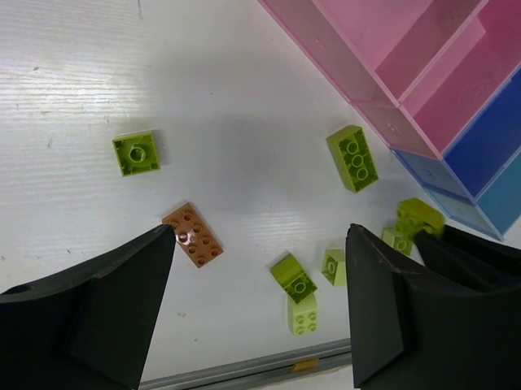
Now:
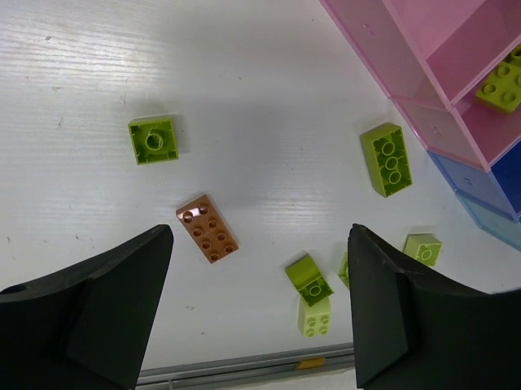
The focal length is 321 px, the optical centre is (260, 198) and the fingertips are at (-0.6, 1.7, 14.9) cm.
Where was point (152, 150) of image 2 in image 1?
[136, 162]
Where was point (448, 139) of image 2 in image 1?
[404, 134]
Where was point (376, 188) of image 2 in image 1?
[346, 185]
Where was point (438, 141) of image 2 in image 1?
[396, 138]
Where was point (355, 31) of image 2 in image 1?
[310, 46]
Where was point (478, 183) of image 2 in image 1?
[437, 173]
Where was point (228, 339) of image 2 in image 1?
[221, 344]
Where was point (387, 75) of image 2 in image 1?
[343, 82]
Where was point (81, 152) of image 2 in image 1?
[70, 169]
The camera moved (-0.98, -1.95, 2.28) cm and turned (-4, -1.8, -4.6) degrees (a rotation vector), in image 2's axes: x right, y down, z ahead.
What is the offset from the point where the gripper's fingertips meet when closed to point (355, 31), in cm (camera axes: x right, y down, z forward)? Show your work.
In image 1: (310, 46)
Lens distortion: small
Without the rotation = (310, 46) rotated by (4, 1.8, 4.6) degrees = (336, 22)
Shift in x = 336 - 355 = -19 px
Pixels from centre = 336 - 260 = 76 px
Depth = (focal length · move right - pixels from centre · move ahead) / shift = (321 · (-0.98) - 76 · 2.28) / (-19) = (-314.58 - 173.28) / (-19) = -487.86 / (-19) = 25.7 cm
Right of the camera ≈ 7.7 cm
Down from the camera ≈ -13.5 cm
From the fingertips = (right, down, depth) - fingertips = (7.7, -13.5, 25.7) - (-0.6, 1.7, 14.9) = (8.3, -15.2, 10.8) cm
Between the fingers? no
